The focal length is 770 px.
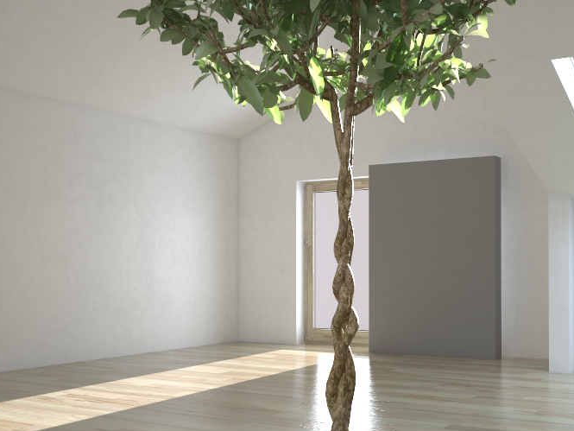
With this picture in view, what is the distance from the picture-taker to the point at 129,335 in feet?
29.9

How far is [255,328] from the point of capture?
10481 mm

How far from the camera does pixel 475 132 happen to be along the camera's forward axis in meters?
8.74

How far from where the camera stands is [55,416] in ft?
17.7

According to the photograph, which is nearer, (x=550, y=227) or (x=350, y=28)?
(x=350, y=28)

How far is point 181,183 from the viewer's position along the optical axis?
9907mm

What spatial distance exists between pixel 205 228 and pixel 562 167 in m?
5.04

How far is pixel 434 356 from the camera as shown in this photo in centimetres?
850

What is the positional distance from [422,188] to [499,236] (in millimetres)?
1060

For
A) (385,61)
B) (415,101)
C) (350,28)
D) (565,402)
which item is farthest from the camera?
(415,101)

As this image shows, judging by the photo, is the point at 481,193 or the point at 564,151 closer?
the point at 564,151

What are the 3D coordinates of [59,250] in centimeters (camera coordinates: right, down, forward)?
(-237, 37, 841)

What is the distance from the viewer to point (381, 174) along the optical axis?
9.09 m

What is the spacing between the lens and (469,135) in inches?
346

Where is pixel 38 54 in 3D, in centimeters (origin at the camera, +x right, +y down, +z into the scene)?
(-229, -149, 762)

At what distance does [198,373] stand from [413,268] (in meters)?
2.81

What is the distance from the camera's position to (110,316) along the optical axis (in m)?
8.91

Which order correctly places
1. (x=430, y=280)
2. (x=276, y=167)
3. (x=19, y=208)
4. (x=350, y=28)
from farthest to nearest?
(x=276, y=167) → (x=430, y=280) → (x=19, y=208) → (x=350, y=28)

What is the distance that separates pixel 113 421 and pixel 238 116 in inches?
220

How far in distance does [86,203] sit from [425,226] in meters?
3.75

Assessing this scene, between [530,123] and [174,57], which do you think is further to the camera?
[174,57]

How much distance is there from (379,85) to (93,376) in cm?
652

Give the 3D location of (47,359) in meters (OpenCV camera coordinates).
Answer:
(-2.45, 1.50, 8.23)
